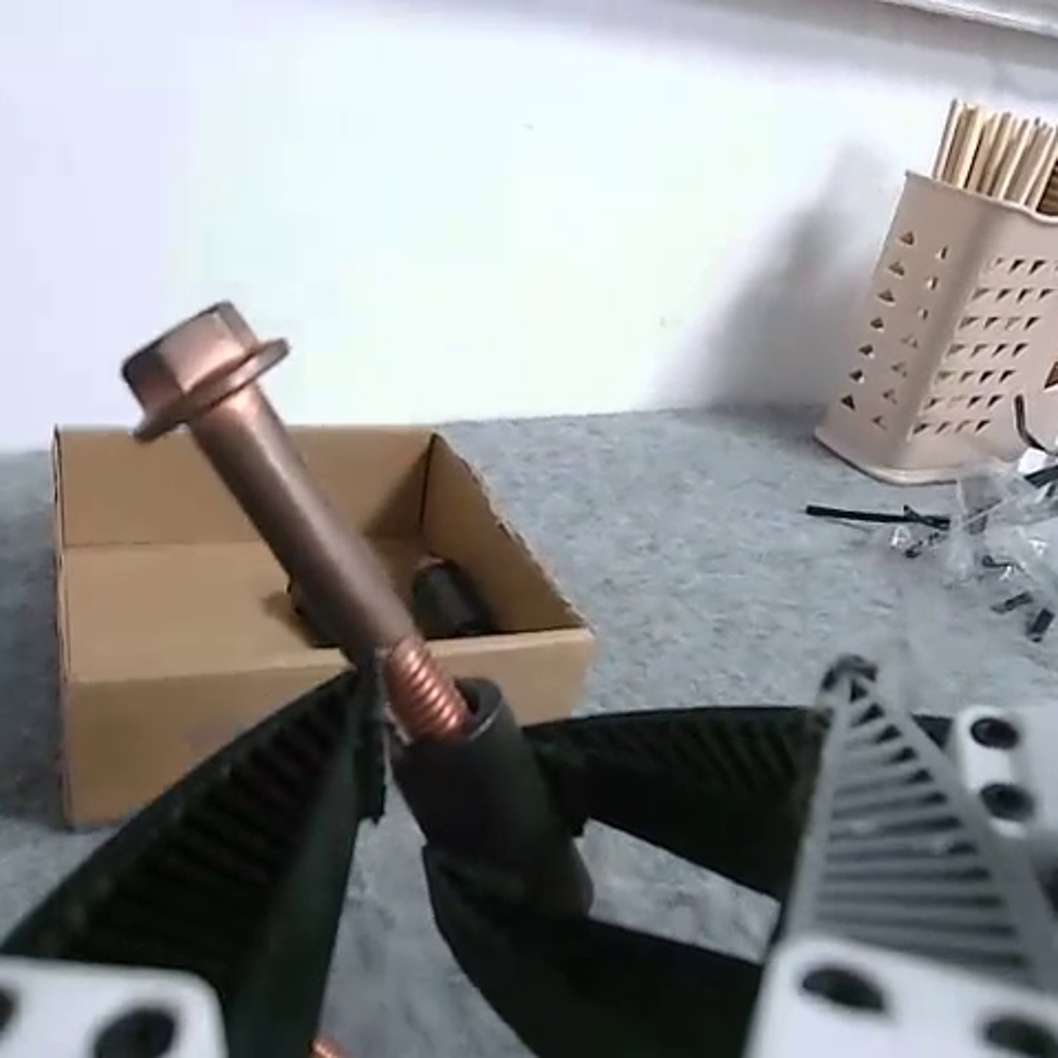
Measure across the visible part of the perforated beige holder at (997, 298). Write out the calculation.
Physical size: about 14.5 cm
Edge pixels: (936, 479), (1030, 211)
Apparent size = sqrt((1030 - 936)^2 + (479 - 211)^2) = 284 px
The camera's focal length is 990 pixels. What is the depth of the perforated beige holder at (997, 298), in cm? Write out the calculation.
Depth = focal length * physical size / apparent size = 990 * 14.5 / 284 = 50.5 cm
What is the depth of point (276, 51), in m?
0.418
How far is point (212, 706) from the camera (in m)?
0.255
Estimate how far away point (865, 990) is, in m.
0.072
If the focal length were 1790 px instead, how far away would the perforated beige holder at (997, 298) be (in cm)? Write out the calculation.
Depth = focal length * physical size / apparent size = 1790 * 14.5 / 284 = 91.4 cm
